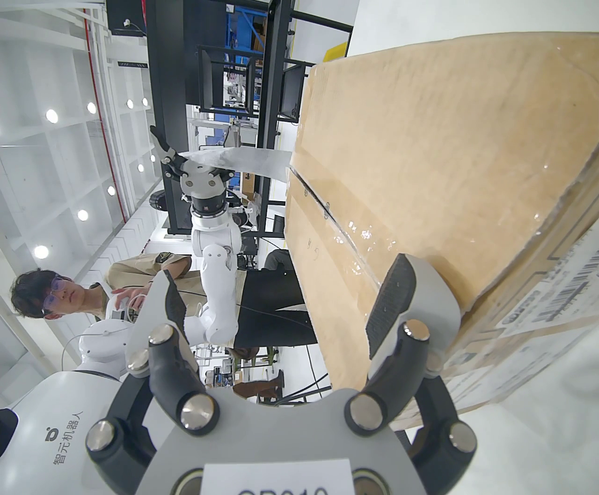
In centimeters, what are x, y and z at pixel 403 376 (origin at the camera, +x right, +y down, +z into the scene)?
(3.0, 3.6, 6.1)

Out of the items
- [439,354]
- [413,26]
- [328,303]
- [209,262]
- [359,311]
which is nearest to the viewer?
[439,354]

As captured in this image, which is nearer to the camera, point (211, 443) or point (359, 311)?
point (211, 443)

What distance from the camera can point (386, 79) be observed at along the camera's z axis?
4.83 inches

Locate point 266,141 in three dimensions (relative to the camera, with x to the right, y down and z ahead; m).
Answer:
(-0.084, -0.329, 0.718)

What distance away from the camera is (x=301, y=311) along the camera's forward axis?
1.009m

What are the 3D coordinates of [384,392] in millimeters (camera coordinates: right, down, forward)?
(24, 39, 58)

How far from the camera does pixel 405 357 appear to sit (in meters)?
0.064

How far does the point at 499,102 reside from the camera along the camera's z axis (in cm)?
6.7

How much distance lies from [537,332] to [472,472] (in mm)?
243

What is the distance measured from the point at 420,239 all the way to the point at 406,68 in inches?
3.39

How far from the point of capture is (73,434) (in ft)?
1.006

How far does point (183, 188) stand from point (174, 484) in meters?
0.421

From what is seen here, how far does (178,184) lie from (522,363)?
84.5 centimetres

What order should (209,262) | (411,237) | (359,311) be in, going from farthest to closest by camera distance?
(209,262), (359,311), (411,237)

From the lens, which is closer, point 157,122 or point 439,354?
point 439,354

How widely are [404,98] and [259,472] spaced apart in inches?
5.94

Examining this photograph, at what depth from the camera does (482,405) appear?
7.32 inches

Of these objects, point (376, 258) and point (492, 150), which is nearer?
point (492, 150)

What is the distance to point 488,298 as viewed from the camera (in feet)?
0.237

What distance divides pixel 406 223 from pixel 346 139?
0.091 metres

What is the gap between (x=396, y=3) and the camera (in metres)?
0.354

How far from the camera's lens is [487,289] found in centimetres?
7.2
